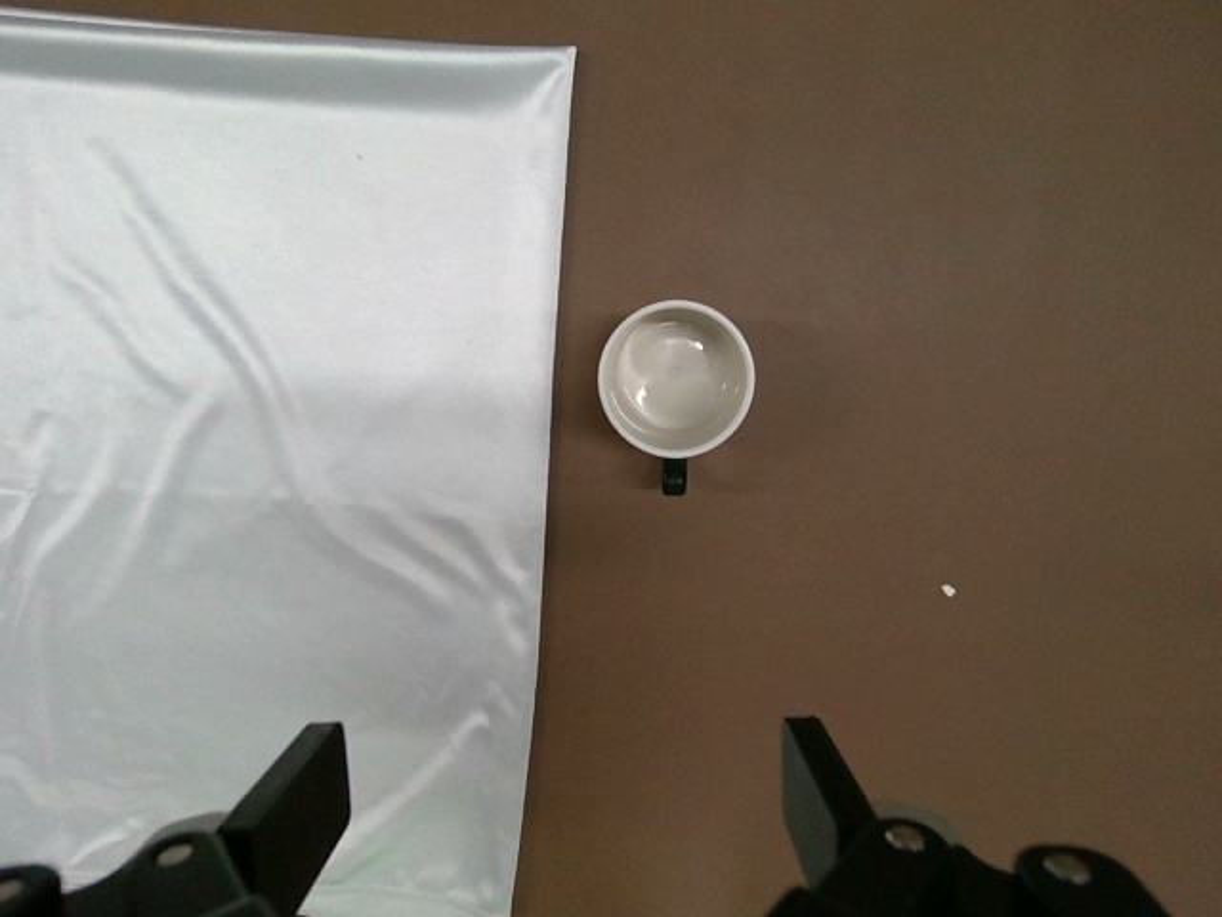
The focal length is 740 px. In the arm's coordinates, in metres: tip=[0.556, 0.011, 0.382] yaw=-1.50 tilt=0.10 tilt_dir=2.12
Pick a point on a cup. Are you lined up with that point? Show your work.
Cup: pixel (676, 367)
Spot straight below the gripper: (642, 457)
Gap right in the picture ~ 0.025 m
Gap up in the picture ~ 0.065 m
Picture right, in the arm's axes = (cos(yaw), sin(yaw)) = (cos(-1.50), sin(-1.50)) = (0.071, -0.997)
Picture up, in the arm's axes = (-sin(yaw), cos(yaw)) = (0.997, 0.071)
Move = gap right * picture right + gap up * picture up = 0.025 * (0.071, -0.997) + 0.065 * (0.997, 0.071) = (0.067, -0.020) m
Goal = tip + move = (0.556, 0.011) + (0.067, -0.020) = (0.623, -0.009) m
Length of the move = sqrt(0.067**2 + (-0.020)**2) = 0.070 m
Lined up (within 0.02 m)? 0.070 >= 0.02, so no
